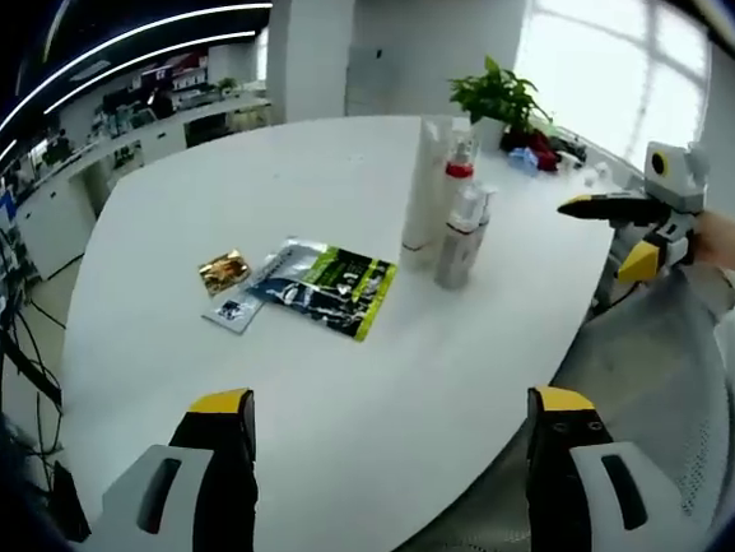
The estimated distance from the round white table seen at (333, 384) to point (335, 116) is 3107 mm.
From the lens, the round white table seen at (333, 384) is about 220 mm away.
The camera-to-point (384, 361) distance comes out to 241 mm.
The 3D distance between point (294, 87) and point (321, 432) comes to 2830 mm.
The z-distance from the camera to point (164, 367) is 207 mm.
